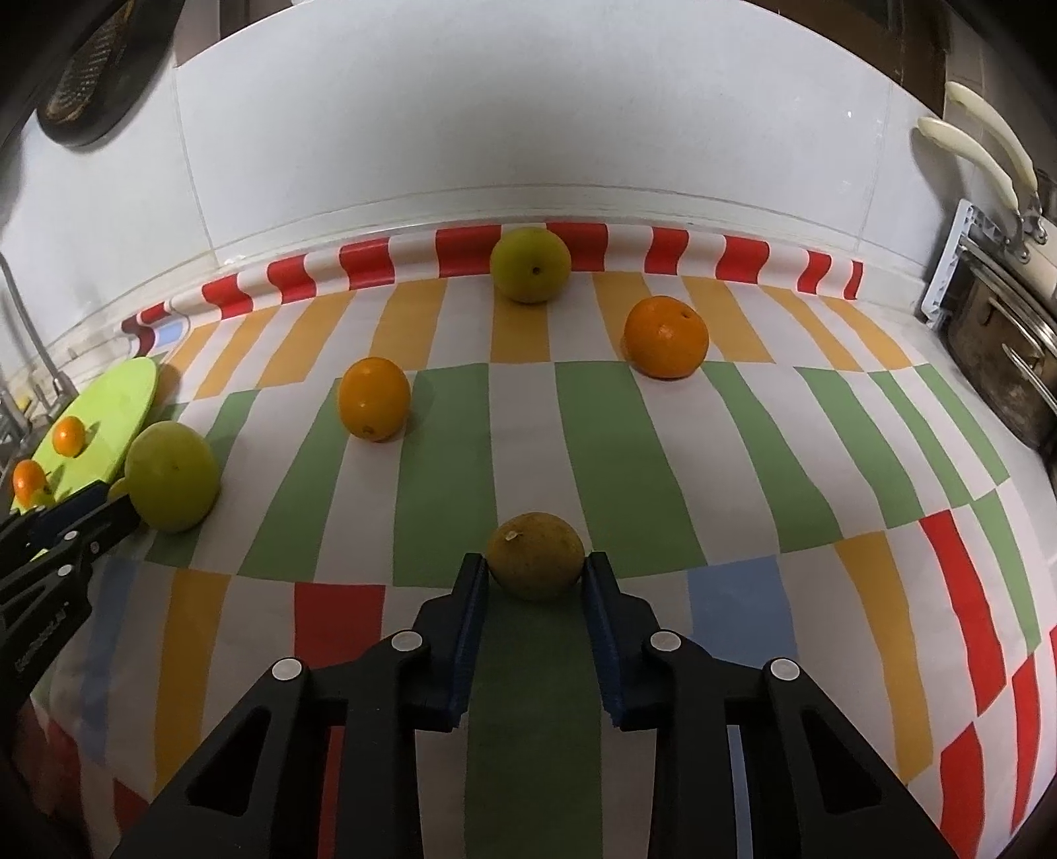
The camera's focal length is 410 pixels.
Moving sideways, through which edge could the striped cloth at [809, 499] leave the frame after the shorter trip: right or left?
Right

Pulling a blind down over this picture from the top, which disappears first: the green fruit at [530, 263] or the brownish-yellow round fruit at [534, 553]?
The green fruit

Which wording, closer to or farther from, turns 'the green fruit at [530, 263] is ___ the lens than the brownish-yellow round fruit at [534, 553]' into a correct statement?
Farther from

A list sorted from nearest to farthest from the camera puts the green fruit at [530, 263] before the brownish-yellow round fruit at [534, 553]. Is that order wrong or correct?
Wrong

